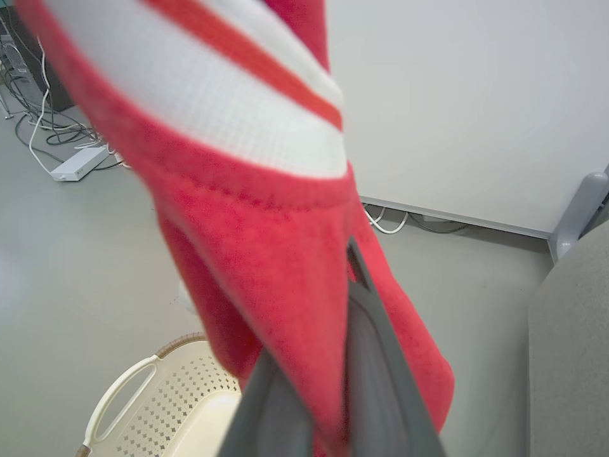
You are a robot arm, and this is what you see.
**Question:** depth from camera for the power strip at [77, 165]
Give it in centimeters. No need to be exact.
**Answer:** 111 centimeters

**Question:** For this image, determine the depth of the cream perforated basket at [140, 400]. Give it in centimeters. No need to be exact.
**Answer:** 41 centimeters

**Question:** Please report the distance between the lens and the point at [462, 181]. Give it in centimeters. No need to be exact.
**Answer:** 64 centimeters

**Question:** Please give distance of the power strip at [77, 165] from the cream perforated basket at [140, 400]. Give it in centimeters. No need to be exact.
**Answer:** 100 centimeters

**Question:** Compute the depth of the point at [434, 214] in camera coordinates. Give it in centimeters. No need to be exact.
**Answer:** 72 centimeters

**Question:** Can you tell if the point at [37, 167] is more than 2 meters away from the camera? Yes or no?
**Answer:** No

